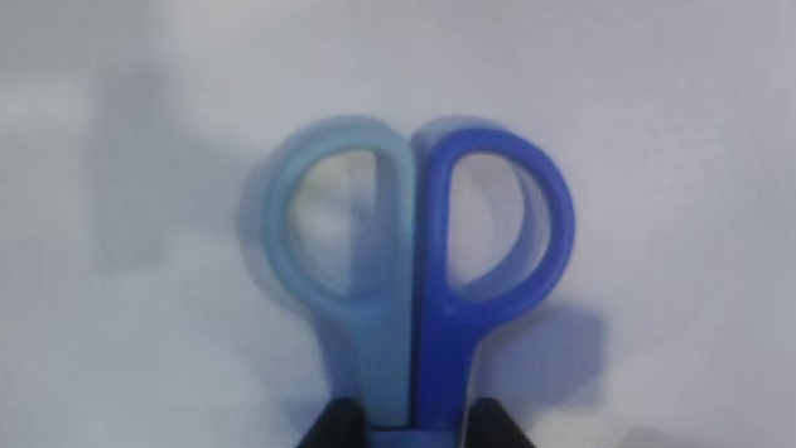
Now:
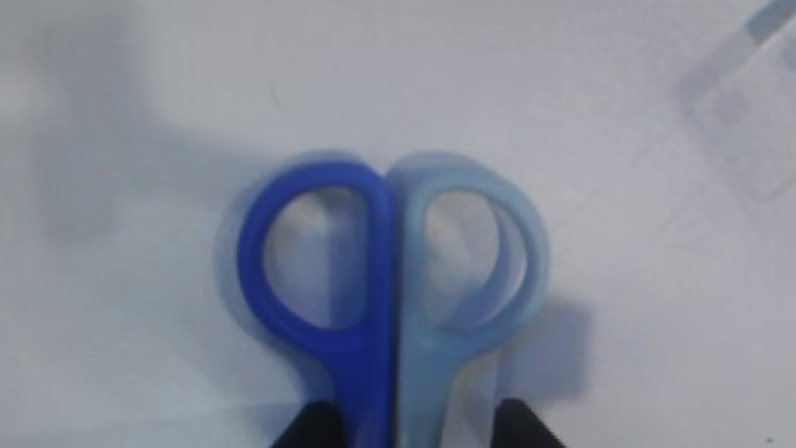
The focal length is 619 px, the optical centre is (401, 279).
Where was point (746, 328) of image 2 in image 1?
out of view
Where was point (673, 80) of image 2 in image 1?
out of view
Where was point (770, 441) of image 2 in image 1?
out of view
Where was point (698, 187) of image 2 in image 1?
out of view
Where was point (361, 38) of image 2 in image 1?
out of view
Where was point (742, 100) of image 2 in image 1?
out of view
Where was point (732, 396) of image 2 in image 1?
out of view
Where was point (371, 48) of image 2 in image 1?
out of view
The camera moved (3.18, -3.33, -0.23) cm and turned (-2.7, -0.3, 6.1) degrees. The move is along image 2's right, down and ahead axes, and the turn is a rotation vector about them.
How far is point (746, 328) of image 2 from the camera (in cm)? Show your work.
Same point in image 1: out of view, so can't triangulate
Depth ≈ 12.3 cm
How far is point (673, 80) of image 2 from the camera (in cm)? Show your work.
Same point in image 1: out of view, so can't triangulate
Depth ≈ 10.6 cm
